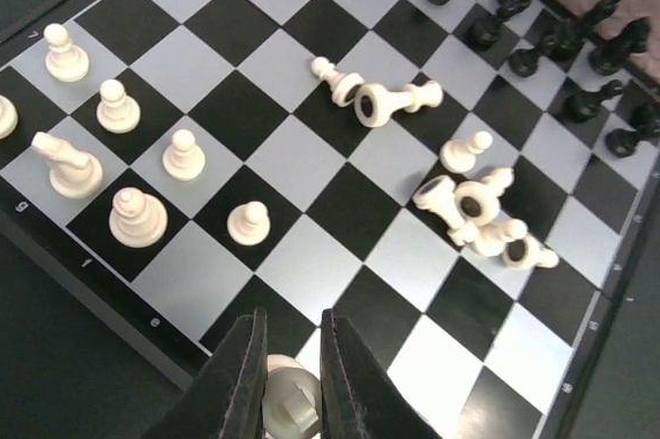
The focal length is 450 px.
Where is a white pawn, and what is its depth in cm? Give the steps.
Pixel: (66, 60)
Edges: (44, 34), (81, 79)
Span in pixels = √((81 − 44)² + (79 − 34)²) = 58 px
Physical span ≈ 2.2 cm
Depth = focal length × physical span ÷ span in pixels = 450 × 2.2 ÷ 58 = 17.1 cm
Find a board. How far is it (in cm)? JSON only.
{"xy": [212, 21], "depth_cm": 20.3}
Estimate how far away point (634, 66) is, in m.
0.26
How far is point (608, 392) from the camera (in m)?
0.21
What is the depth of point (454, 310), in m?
0.18
